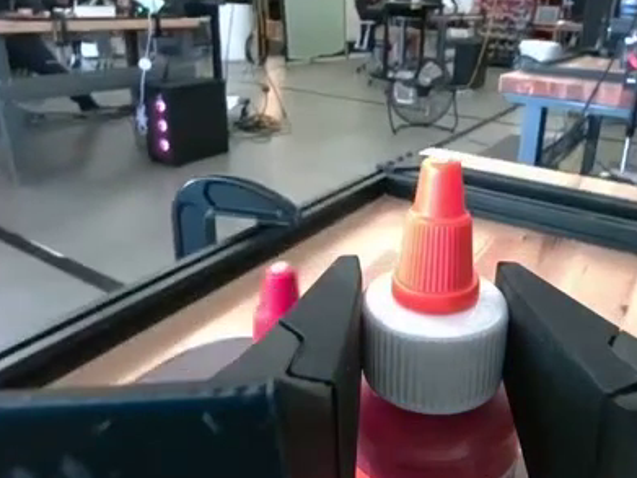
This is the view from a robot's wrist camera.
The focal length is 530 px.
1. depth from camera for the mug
The camera can't see the mug from here.
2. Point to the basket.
I can't spot any basket.
3. Point to an orange-red pointed cap.
[437, 250]
